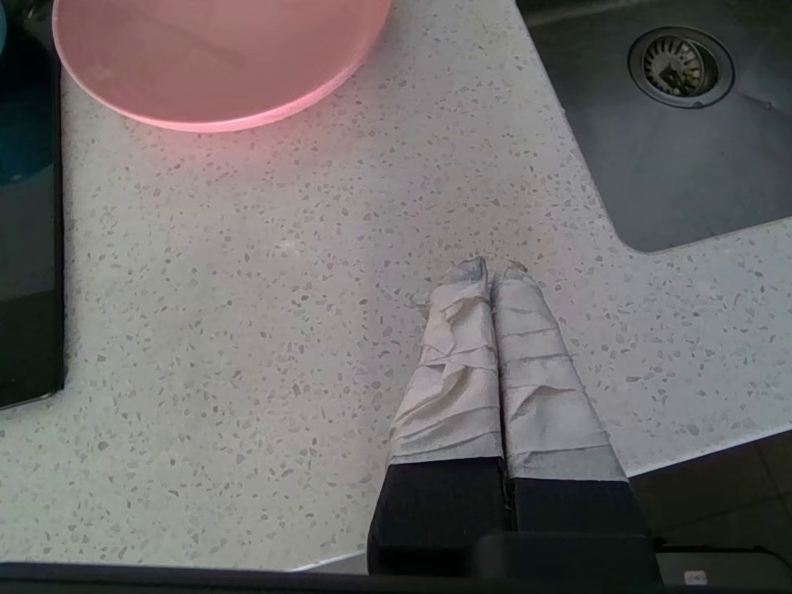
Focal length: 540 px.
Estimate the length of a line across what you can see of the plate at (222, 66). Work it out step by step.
Actual size ~ 16.9 cm
Edge pixels: (63, 66), (359, 66)
Size in the image = 359 - 63 = 296 px
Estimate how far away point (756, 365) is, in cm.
25.7
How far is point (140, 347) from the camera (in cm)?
25.9
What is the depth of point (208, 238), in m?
0.281
